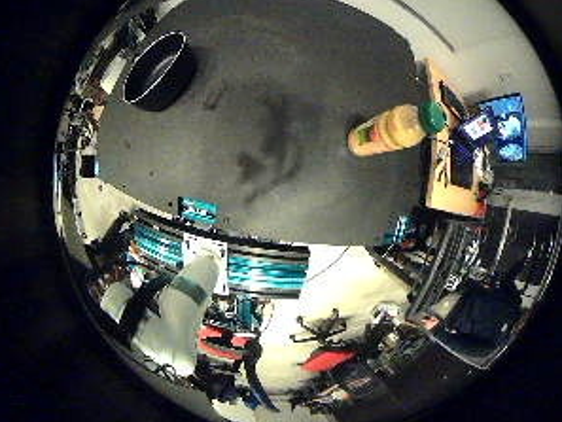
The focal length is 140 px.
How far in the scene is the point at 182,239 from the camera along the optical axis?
1.321 ft

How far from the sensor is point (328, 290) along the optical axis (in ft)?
4.257

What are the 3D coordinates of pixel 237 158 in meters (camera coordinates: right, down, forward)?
(-0.090, -0.102, 0.277)

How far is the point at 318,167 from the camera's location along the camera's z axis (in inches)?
11.29

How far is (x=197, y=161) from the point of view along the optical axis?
0.904ft

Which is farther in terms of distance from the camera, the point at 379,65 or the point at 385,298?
the point at 385,298

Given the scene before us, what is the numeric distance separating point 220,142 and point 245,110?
85mm

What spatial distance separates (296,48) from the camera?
0.219 meters

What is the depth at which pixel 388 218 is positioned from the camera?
32.0cm

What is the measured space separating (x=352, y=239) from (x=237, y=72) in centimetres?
48.1

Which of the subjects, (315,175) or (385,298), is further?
(385,298)

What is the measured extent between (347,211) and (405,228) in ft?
0.780

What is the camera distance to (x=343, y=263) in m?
1.229

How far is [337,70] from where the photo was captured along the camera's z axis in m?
0.235

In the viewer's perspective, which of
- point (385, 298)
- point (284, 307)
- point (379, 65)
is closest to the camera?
point (379, 65)

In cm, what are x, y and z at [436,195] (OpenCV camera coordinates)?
(54.2, -1.9, 33.3)

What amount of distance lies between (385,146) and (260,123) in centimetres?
24.3

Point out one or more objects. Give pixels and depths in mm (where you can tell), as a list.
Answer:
- orange-filled bottle (392, 129): 140 mm
- dark grey table (311, 59): 228 mm
- wooden desk (449, 190)
